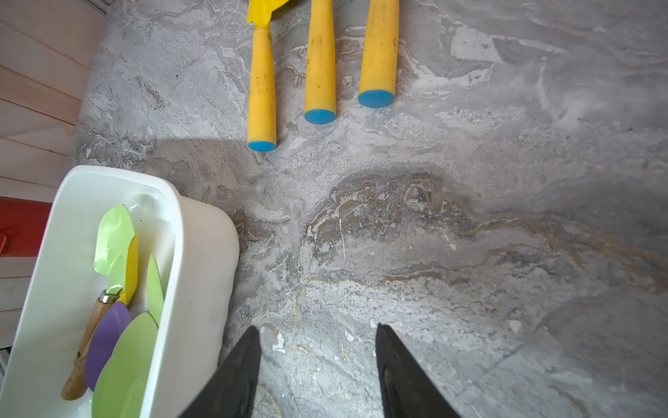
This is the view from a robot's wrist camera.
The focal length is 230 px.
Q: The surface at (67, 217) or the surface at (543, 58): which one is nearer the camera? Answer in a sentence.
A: The surface at (543, 58) is closer to the camera.
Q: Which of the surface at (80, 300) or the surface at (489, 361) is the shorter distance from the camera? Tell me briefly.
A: The surface at (489, 361), by the look of it.
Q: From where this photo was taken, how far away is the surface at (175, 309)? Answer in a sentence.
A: Its depth is about 14.6 cm.
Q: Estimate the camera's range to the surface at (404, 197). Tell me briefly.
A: About 16.0 cm from the camera.
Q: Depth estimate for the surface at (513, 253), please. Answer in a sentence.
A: The camera is 12.9 cm from the surface at (513, 253).
